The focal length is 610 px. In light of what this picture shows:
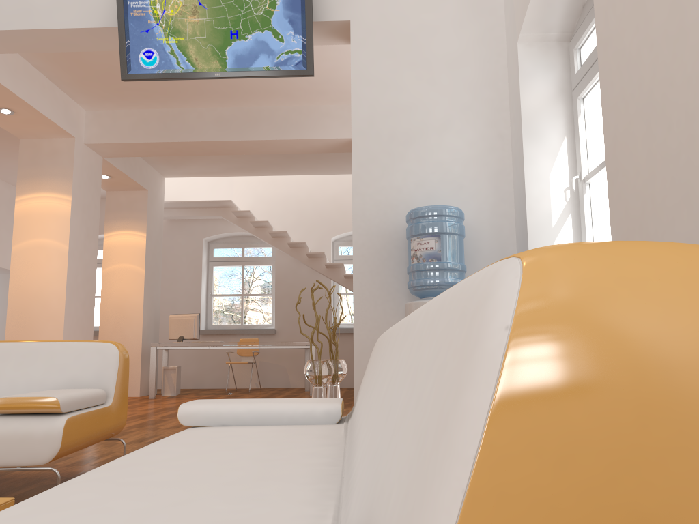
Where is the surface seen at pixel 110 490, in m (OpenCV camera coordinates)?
(-0.40, 0.38, 1.00)

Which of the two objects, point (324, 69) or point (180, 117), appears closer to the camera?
point (324, 69)

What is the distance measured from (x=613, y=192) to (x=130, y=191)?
783cm

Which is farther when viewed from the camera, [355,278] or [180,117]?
[180,117]

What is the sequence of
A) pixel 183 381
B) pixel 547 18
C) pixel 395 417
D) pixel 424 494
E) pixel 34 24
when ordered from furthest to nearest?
pixel 183 381 > pixel 34 24 > pixel 547 18 > pixel 395 417 > pixel 424 494

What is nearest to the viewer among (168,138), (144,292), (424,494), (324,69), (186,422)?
(424,494)

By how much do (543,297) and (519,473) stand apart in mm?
90

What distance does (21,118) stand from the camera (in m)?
6.19

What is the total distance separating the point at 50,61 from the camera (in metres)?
5.83

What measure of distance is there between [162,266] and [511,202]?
7933 mm

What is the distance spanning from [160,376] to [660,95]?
9.78 m

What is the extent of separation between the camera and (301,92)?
21.6 feet

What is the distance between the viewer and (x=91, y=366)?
2991 millimetres

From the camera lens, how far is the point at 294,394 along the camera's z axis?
8827 millimetres

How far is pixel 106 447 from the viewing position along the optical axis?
3.89 metres

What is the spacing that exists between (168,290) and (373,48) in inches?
292

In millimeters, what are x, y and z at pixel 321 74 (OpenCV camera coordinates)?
(-281, -1907, 6162)

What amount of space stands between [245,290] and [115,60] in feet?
24.2

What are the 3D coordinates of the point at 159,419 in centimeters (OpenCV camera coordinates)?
(-172, 143, 549)

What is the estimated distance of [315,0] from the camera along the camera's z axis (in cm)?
446

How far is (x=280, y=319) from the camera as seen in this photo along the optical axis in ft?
34.6

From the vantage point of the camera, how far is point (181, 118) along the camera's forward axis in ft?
22.8

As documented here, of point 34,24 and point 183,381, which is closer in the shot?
point 34,24
